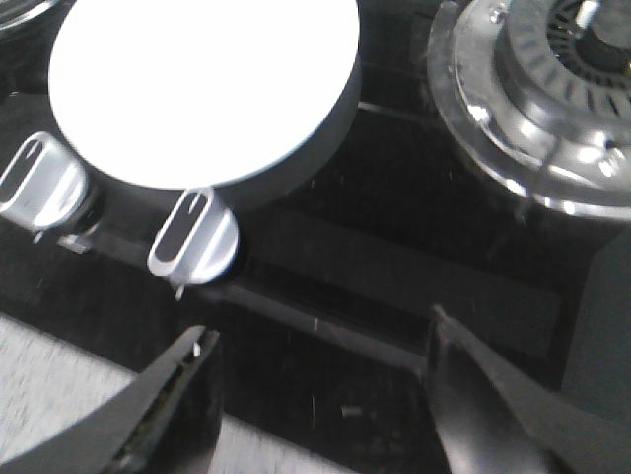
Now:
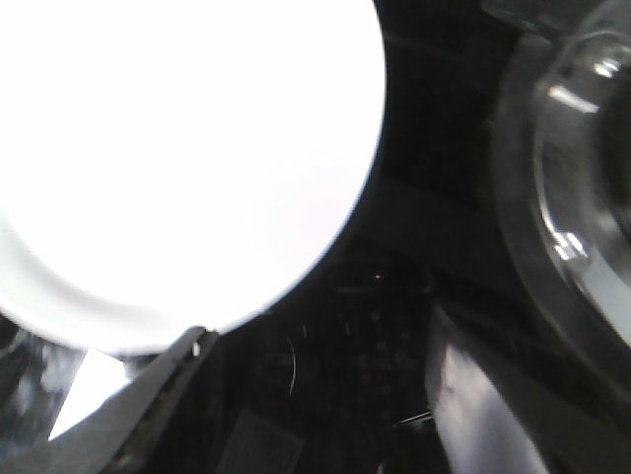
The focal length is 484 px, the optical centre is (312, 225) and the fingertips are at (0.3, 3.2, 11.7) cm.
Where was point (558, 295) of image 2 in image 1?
[473, 135]
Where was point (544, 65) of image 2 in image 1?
[455, 17]
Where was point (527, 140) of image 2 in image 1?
[449, 56]
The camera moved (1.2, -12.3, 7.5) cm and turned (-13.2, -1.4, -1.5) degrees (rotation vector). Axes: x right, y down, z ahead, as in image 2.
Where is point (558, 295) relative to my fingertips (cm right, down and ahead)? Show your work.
Same point in image 1: (473, 135)
Lens distortion: small
With the camera's turn undone = (473, 135) rotated by (13.2, 1.4, 1.5) degrees = (503, 16)
Disparity in y = 16 - 295 = -279 px
Pixels from centre = 16 - 225 = -209 px
Depth = (focal length * move down - pixels from centre * move ahead) / disparity = (484 * (-12.3) - (-209) * 7.5) / (-279) = (-5953.2 - (-1567.5)) / (-279) = -4385.7 / (-279) = 15.7 cm
Right of the camera = (x - centre x) * depth / focal length = (558 - 312) * 15.7 / 484 = 8.0 cm
Down from the camera = (y - centre y) * depth / focal length = (295 - 225) * 15.7 / 484 = 2.3 cm
Offset = (right, down, depth) - fingertips = (8.0, 2.3, 15.7) - (0.3, 3.2, 11.7) = (7.7, -0.9, 4.0) cm
Is that point where the fingertips would close? no
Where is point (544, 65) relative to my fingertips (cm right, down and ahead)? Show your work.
Same point in image 1: (455, 17)
Lens distortion: small
With the camera's turn undone = (455, 17) rotated by (13.2, 1.4, 1.5) degrees = (497, -130)
Disparity in y = -130 - 65 = -195 px
Pixels from centre = -130 - 225 = -355 px
Depth = (focal length * move down - pixels from centre * move ahead) / disparity = (484 * (-12.3) - (-355) * 7.5) / (-195) = (-5953.2 - (-2662.5)) / (-195) = -3290.7 / (-195) = 16.9 cm
Right of the camera = (x - centre x) * depth / focal length = (544 - 312) * 16.9 / 484 = 8.1 cm
Down from the camera = (y - centre y) * depth / focal length = (65 - 225) * 16.9 / 484 = -5.6 cm
Offset = (right, down, depth) - fingertips = (8.1, -5.6, 16.9) - (0.3, 3.2, 11.7) = (7.8, -8.8, 5.2) cm
Is that point where the fingertips would close? no
